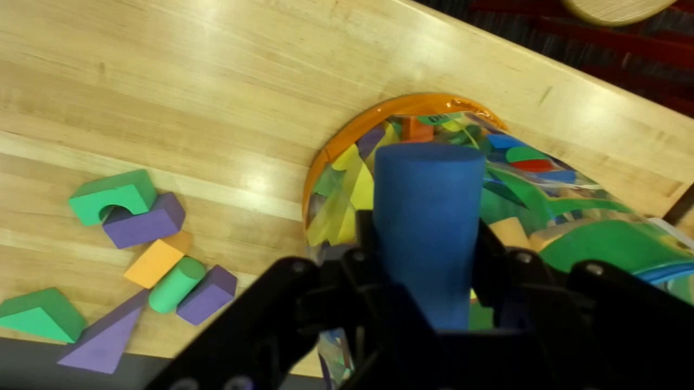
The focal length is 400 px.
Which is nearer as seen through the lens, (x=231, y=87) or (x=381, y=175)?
(x=381, y=175)

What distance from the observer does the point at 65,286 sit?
0.53 m

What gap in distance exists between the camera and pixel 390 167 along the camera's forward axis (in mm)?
133

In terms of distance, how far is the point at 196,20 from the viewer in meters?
0.39

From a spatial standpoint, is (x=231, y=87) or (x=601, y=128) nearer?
(x=231, y=87)

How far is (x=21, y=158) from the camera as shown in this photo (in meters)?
0.43

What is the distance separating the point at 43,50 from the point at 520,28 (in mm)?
1406

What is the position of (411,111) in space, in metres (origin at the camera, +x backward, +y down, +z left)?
(-0.433, -0.092, -0.069)

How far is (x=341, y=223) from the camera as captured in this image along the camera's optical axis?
414 millimetres

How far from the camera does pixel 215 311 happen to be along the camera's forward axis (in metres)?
0.54

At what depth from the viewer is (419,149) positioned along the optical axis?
145 mm

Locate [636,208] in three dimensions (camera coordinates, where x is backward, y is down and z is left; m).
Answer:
(-0.577, 0.019, -0.419)

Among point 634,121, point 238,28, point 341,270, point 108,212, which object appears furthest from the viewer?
point 634,121

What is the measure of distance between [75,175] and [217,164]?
0.16 metres

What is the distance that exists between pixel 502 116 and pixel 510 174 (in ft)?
0.67

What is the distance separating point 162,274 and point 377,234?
42.6 centimetres

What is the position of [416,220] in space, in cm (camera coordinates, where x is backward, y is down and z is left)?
(-13.0, 0.8, -2.2)

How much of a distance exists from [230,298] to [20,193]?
268 millimetres

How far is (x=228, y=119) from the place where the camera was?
44.1 centimetres

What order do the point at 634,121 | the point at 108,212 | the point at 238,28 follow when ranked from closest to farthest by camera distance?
the point at 238,28 → the point at 108,212 → the point at 634,121

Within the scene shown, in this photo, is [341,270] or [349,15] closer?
[341,270]

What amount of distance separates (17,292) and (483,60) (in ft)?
2.15

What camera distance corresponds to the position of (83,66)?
395mm
